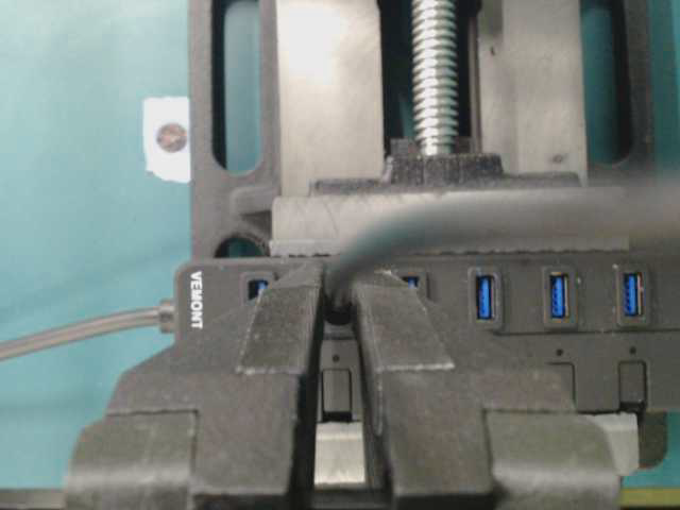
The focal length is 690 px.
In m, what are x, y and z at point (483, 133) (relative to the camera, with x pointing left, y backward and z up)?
(-0.047, -0.219, 0.041)

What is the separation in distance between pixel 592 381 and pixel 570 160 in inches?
2.79

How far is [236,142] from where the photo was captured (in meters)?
0.245

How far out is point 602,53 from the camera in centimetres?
25.0

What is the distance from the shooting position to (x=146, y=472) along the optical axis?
0.082 meters

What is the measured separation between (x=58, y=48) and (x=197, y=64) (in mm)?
51

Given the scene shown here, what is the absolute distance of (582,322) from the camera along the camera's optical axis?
19.2 cm

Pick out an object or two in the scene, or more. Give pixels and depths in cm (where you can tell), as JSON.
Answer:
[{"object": "USB", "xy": [338, 308]}, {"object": "fixed hub", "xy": [510, 299], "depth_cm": 19.2}]

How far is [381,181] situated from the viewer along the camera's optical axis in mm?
199

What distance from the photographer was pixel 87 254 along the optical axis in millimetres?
242

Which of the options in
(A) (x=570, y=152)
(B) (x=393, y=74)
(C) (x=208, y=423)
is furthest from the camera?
(B) (x=393, y=74)

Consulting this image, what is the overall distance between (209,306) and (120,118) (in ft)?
0.304

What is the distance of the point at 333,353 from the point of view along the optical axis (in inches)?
7.48

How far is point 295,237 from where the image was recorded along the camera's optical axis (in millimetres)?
191

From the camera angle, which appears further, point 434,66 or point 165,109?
point 165,109

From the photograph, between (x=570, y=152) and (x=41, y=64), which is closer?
(x=570, y=152)

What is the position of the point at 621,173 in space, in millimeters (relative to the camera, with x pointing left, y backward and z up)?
(-98, -238, 31)

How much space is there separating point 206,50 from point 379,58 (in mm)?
61
